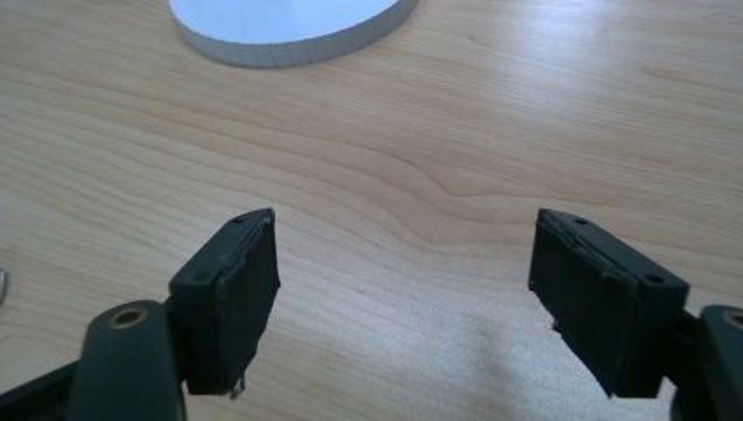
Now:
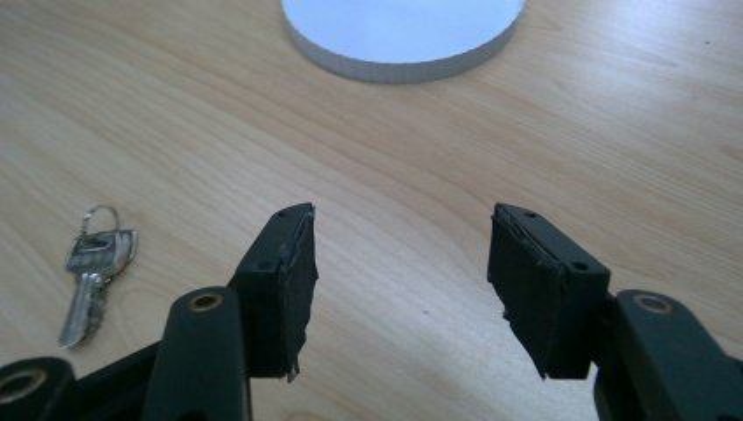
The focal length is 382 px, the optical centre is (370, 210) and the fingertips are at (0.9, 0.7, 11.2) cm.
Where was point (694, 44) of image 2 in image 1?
out of view
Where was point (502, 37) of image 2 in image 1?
[404, 3]
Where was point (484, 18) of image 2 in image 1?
out of view
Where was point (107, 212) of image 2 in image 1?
out of view
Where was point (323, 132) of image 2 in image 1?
[227, 124]
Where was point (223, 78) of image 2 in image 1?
[112, 90]
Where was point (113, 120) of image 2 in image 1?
out of view
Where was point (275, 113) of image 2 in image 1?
[173, 114]
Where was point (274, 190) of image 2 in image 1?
[175, 193]
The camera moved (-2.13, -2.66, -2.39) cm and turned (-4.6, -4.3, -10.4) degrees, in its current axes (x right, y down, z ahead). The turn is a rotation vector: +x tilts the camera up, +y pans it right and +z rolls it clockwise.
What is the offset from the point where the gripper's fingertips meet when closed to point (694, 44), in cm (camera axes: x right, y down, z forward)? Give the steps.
In image 1: out of view, so can't triangulate
Depth by eye ≈ 23.9 cm
Right of the camera = (x − centre x) × depth ÷ focal length = (694 − 370) × 23.9 ÷ 382 = 20.3 cm
Down from the camera = (y − centre y) × depth ÷ focal length = (44 − 210) × 23.9 ÷ 382 = -10.4 cm
Offset = (right, down, depth) − fingertips = (20.3, -10.4, 23.9) − (0.9, 0.7, 11.2) = (19.4, -11.1, 12.7) cm
Between the fingers? no
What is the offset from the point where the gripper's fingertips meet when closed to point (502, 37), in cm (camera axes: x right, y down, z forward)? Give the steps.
In image 1: (404, 3)
Lens distortion: small
Without the rotation = (404, 3) rotated by (4.6, 4.3, 10.4) degrees = (478, -29)
Shift in y = -29 − 37 = -66 px
Pixels from centre = -29 − 210 = -239 px
Depth = (focal length × move down − pixels from centre × move ahead) ÷ shift = (382 × (-2.66) − (-239) × (-2.39)) ÷ (-66) = (-1016.12 − 571.21) ÷ (-66) = -1587.33 ÷ (-66) = 24.1 cm
Right of the camera = (x − centre x) × depth ÷ focal length = (502 − 370) × 24.1 ÷ 382 = 8.3 cm
Down from the camera = (y − centre y) × depth ÷ focal length = (37 − 210) × 24.1 ÷ 382 = -10.9 cm
Offset = (right, down, depth) − fingertips = (8.3, -10.9, 24.1) − (0.9, 0.7, 11.2) = (7.4, -11.6, 12.9) cm
Between the fingers? no
